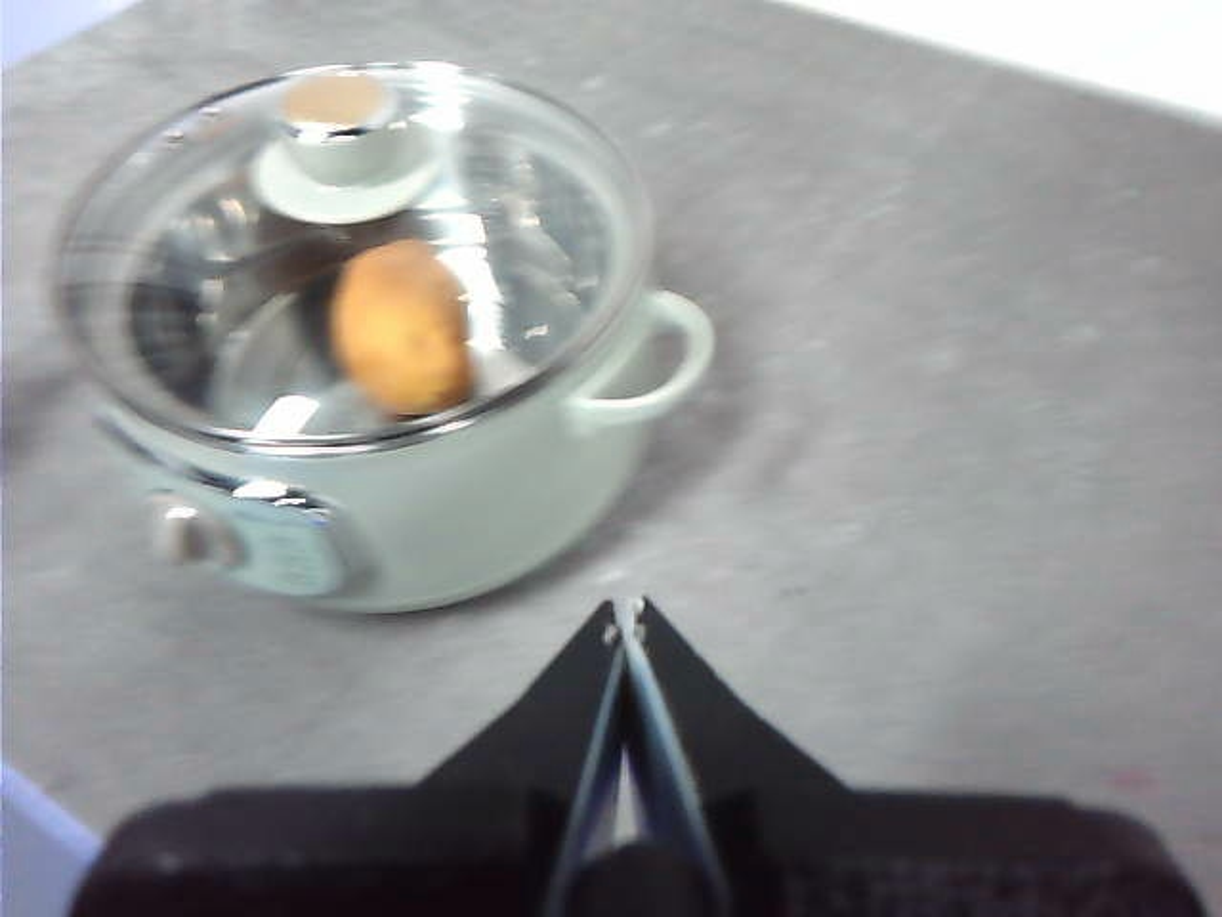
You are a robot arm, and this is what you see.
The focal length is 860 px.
Work out how far the lid is from the camera's viewpoint.

44.1 centimeters

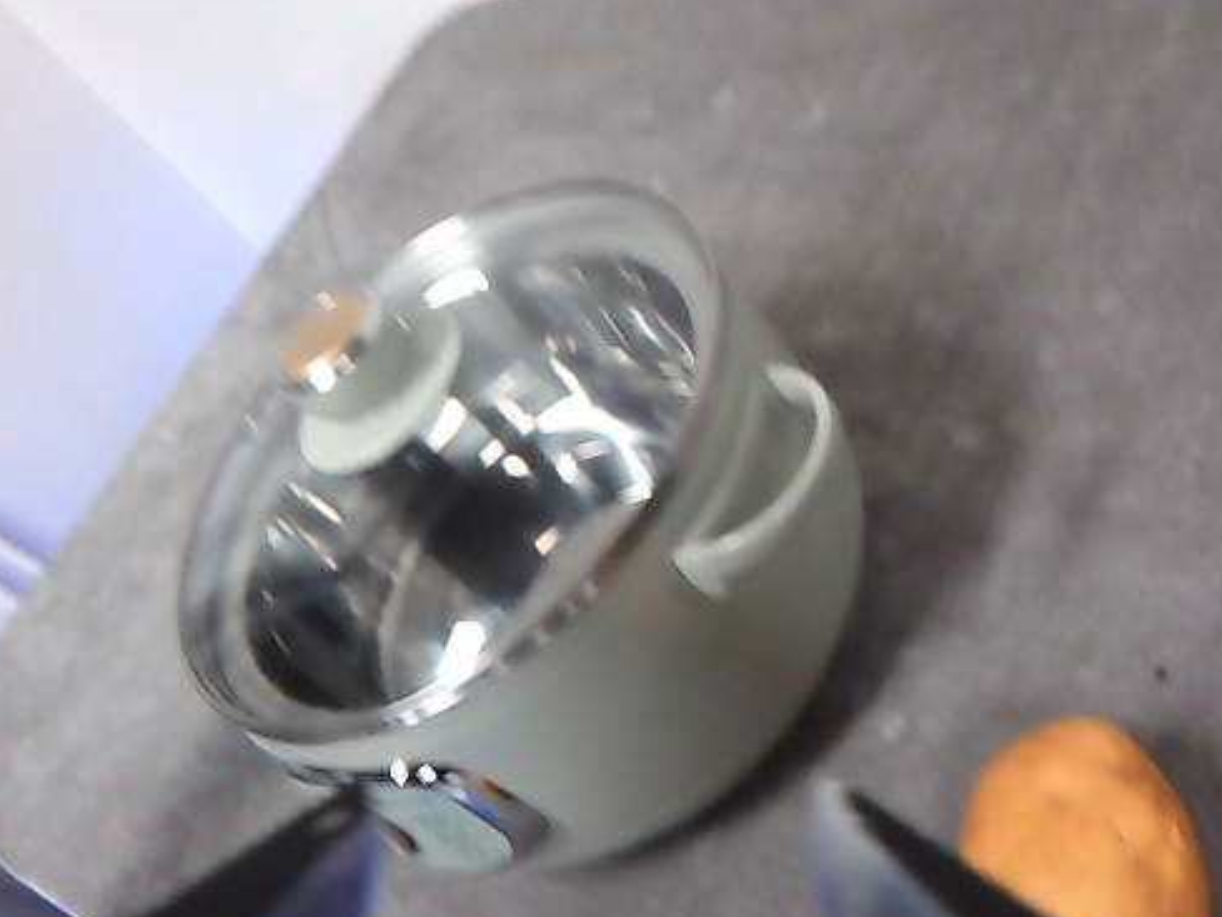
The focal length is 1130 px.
Work out how far the pot is from the camera's viewpoint.

32.8 centimeters

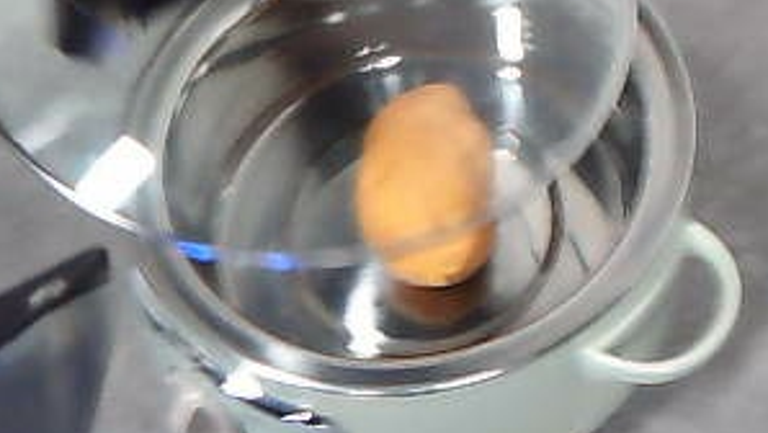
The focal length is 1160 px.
Work out how far the potato is from the camera's viewpoint.

49.8 centimeters

